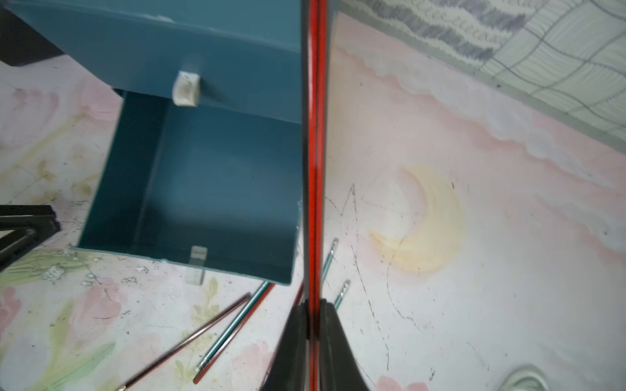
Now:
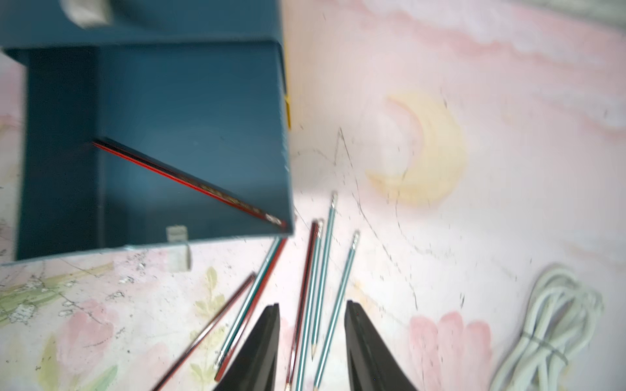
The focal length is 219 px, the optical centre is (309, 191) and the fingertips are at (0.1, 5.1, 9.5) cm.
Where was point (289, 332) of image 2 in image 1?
[267, 356]
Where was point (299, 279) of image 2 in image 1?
[287, 310]
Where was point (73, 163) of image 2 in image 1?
[133, 173]
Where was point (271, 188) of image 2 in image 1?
[282, 231]
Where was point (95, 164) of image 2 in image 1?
[148, 174]
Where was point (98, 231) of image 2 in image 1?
[136, 230]
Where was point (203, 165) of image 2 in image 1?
[231, 197]
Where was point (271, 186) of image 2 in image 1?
[282, 230]
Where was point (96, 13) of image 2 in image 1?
[190, 100]
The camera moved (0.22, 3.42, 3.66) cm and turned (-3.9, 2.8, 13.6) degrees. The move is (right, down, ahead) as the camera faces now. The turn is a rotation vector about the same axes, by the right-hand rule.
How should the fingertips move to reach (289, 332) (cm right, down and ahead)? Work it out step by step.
In image 1: (267, 356)
Lens distortion: small
Without the rotation = (267, 356) rotated by (3.9, -2.8, -13.6) degrees = (295, 341)
Disparity in y = 341 - 332 = 9 px, too small to triangulate
Depth by eye ~ 26.0 cm
Right of the camera ~ -2.5 cm
Down from the camera ~ 15.6 cm
From the fingertips = (right, down, depth) - fingertips = (-2.5, 15.6, 26.0) - (0.1, 5.1, 9.5) = (-2.6, 10.5, 16.5) cm
Would the fingertips close on that exact spot? no
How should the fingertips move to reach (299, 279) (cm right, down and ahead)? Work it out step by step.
In image 1: (287, 310)
Lens distortion: small, but non-square pixels can throw off triangulation
Depth by eye ~ 27.0 cm
Right of the camera ~ -1.3 cm
Down from the camera ~ 10.1 cm
From the fingertips = (right, down, depth) - fingertips = (-1.3, 10.1, 27.0) - (0.1, 5.1, 9.5) = (-1.4, 5.0, 17.5) cm
Would the fingertips close on that exact spot? no
